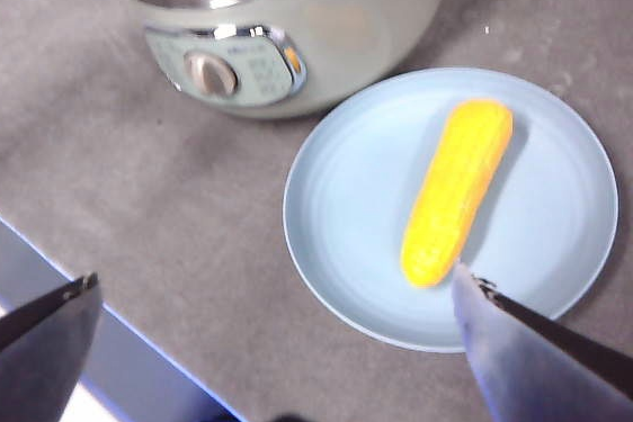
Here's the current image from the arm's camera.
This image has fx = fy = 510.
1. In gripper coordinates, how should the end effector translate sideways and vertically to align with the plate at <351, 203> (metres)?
right: 0.051 m and down: 0.068 m
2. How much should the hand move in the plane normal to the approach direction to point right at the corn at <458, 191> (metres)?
right: 0.106 m and down: 0.039 m
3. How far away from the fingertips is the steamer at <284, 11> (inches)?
approx. 8.8 in
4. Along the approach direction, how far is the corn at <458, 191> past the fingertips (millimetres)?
approx. 166 mm
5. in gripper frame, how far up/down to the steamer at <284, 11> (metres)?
up: 0.061 m
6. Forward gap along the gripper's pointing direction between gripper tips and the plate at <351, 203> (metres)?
approx. 0.217 m
